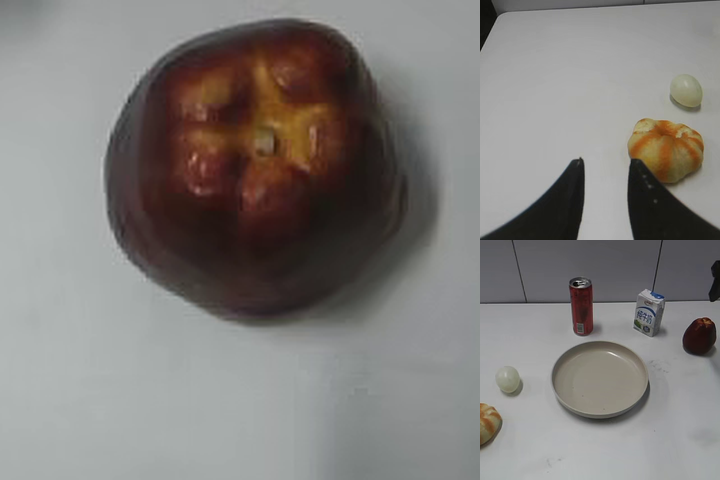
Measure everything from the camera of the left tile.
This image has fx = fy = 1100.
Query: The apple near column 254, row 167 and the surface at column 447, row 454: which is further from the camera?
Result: Looks like the surface at column 447, row 454.
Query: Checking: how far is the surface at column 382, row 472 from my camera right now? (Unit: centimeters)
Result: About 27.0 centimeters from the camera.
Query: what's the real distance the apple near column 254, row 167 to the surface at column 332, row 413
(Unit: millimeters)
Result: Best guess: 94 millimeters.
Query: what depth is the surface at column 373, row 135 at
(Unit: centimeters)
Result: It's about 20.6 centimeters away.
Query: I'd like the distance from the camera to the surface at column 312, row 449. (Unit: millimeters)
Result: Its depth is about 271 millimeters.
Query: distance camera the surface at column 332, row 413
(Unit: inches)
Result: Roughly 10.7 inches.
